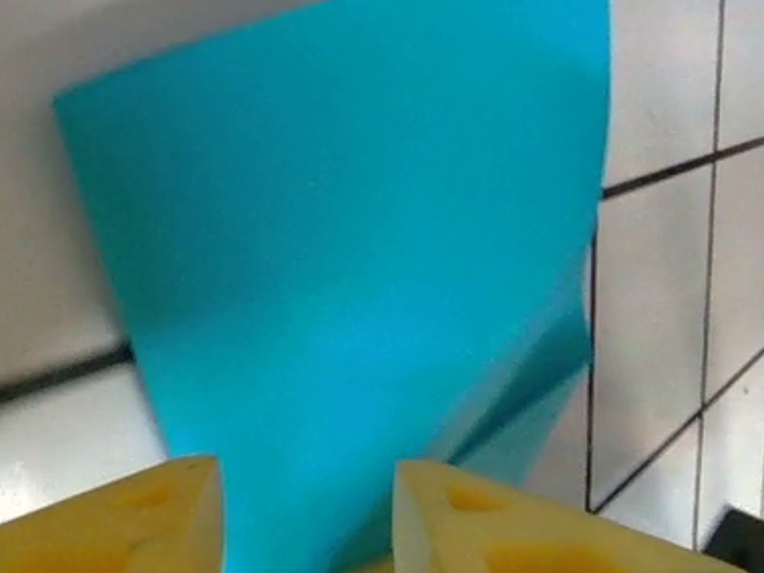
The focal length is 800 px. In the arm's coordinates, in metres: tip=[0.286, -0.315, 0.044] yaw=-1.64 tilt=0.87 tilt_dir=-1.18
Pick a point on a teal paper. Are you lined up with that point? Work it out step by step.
Teal paper: pixel (340, 194)
Spot straight below the gripper: (126, 417)
Gap right in the picture ≈ 0.034 m
Gap up in the picture ≈ 0.032 m
Picture right, in the arm's axes = (cos(yaw), sin(yaw)) = (cos(-1.64), sin(-1.64)) = (-0.069, -0.998)
Picture up, in the arm's axes = (-sin(yaw), cos(yaw)) = (0.998, -0.069)
Move = gap right · picture right + gap up · picture up = 0.034 · (-0.069, -0.998) + 0.032 · (0.998, -0.069) = (0.030, -0.036) m
Goal = tip + move = (0.286, -0.315) + (0.030, -0.036) = (0.316, -0.351) m
Length of the move = √(0.030² + (-0.036)²) = 0.047 m
Lined up (within 0.02 m)? 0.047 ≥ 0.02, so no
